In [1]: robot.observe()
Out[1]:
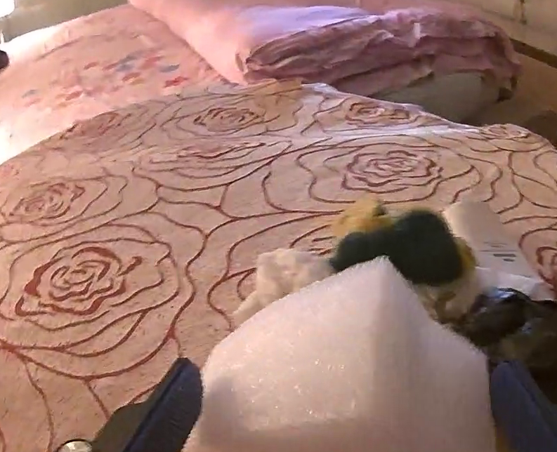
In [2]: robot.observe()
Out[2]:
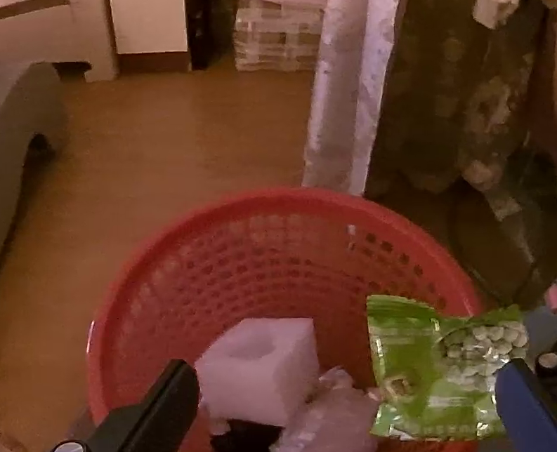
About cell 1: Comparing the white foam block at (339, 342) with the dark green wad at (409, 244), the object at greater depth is the dark green wad.
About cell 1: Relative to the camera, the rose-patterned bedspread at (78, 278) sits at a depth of 23.3 cm.
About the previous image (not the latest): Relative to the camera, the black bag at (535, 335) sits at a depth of 12.9 cm.
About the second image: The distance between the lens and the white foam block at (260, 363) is 26.7 cm.
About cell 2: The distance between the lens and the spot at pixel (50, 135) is 113.3 cm.
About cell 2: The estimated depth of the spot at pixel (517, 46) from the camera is 60.8 cm.
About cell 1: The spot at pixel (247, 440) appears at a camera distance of 10.3 cm.
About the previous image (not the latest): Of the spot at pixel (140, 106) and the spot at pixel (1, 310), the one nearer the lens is the spot at pixel (1, 310).
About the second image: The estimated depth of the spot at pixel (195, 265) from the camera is 26.8 cm.
